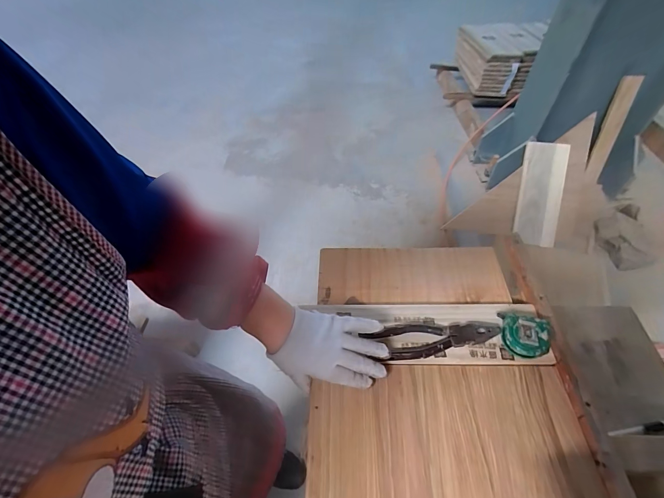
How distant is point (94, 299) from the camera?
20.1 centimetres

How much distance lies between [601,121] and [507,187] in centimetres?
37.3

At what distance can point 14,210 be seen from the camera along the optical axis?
0.166 m

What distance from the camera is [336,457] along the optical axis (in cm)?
39.0

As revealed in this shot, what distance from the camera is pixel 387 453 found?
0.390 m

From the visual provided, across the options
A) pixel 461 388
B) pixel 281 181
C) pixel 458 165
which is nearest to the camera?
pixel 461 388

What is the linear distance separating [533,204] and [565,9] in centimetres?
59.0

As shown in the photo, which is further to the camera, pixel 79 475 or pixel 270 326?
pixel 270 326

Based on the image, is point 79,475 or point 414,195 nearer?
point 79,475

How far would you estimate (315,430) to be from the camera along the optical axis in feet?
1.350

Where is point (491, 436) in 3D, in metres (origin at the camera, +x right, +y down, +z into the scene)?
(0.197, 0.231, 0.397)

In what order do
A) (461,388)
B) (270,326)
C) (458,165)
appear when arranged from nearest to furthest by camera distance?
(270,326), (461,388), (458,165)

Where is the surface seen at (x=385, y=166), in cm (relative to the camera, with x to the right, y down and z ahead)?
(29.6, -45.3, 176.8)

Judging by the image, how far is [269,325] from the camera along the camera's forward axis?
0.388 metres

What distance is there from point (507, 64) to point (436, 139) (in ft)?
1.338

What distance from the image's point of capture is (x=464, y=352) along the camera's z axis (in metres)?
0.454

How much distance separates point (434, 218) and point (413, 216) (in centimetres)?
9.7

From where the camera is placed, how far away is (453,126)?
1588 millimetres

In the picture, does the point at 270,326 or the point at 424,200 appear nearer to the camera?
the point at 270,326

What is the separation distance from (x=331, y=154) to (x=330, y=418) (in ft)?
5.390

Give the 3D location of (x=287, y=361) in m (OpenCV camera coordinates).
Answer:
(-0.056, 0.140, 0.401)

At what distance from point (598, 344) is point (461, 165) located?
103.6cm

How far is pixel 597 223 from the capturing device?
115.6 cm
